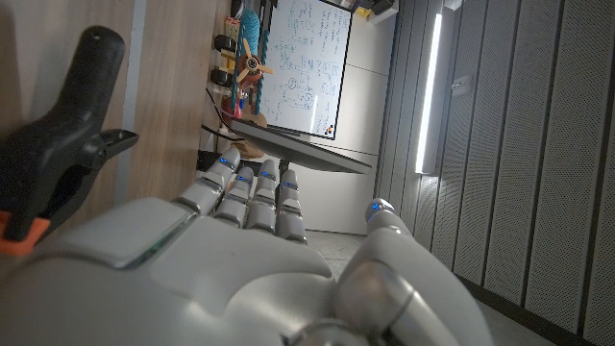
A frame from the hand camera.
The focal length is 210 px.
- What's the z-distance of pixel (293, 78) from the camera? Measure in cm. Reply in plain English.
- The depth of pixel (293, 78) is 202.7 cm.
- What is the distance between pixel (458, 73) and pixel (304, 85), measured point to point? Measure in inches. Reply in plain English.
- In the real scene, pixel (458, 73) and pixel (304, 85) are separated by 49.5 in, point to point.
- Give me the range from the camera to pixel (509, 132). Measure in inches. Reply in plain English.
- The camera is separated from pixel (509, 132) by 49.8 in.
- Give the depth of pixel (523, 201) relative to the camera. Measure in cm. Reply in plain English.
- The camera sees pixel (523, 201) at a depth of 116.5 cm.
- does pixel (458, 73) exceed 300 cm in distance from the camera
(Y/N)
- N
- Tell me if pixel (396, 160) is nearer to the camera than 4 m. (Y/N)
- Y
